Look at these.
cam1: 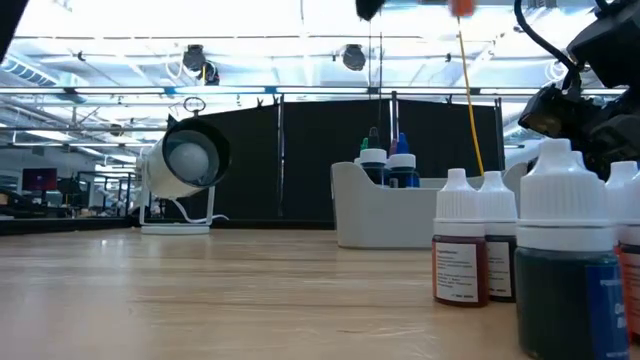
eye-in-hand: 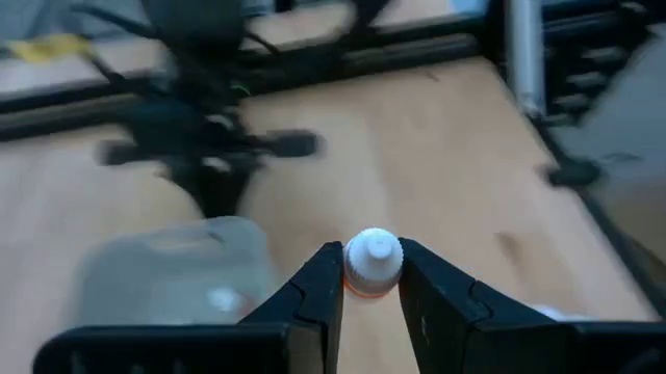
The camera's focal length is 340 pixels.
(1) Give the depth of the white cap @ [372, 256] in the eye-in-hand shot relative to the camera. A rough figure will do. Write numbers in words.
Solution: nine centimetres
